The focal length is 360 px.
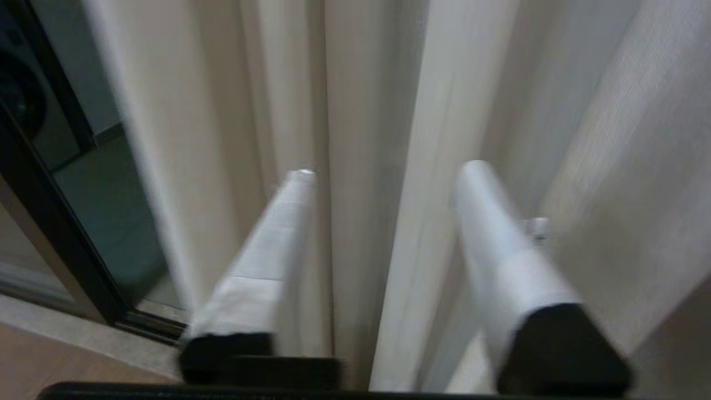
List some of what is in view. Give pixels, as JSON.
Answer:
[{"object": "curtains", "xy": [361, 139]}]

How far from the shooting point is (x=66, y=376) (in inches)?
41.64

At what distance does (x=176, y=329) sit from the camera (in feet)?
3.921
